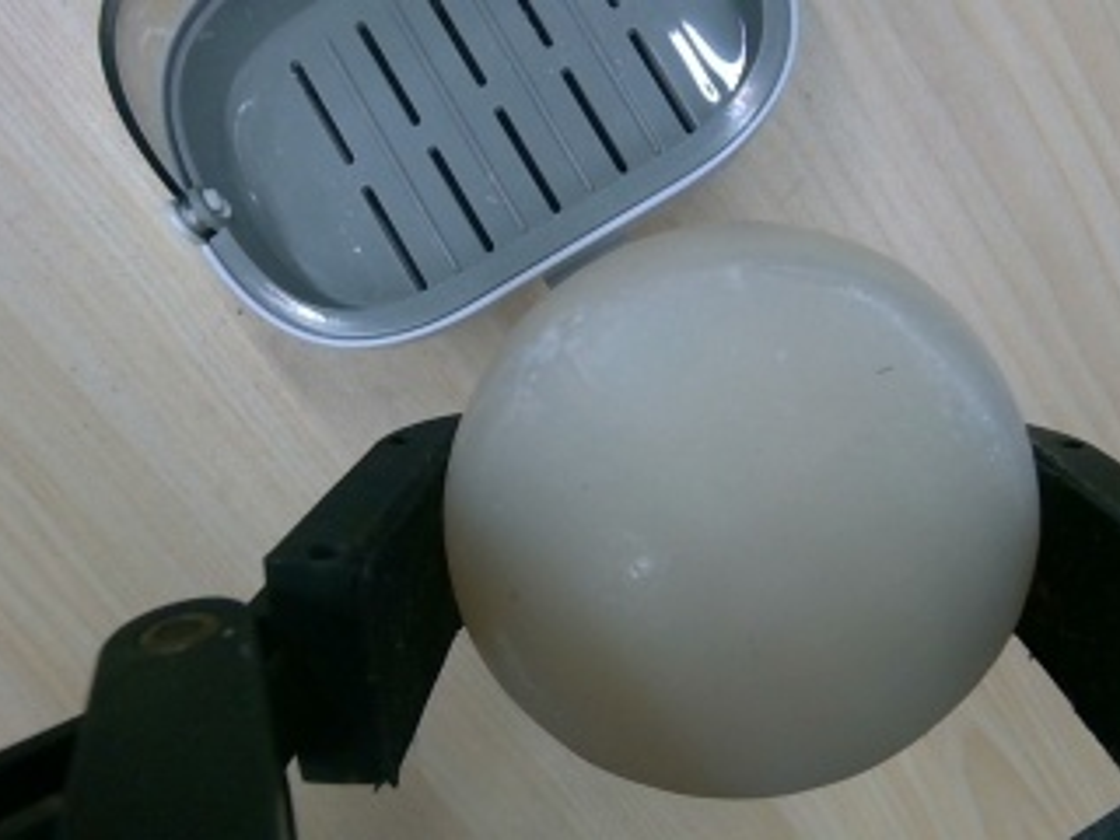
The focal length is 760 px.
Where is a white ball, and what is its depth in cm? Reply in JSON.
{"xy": [740, 488], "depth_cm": 7.5}
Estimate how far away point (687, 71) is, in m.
0.170
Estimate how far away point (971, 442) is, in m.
0.076
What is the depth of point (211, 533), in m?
0.205
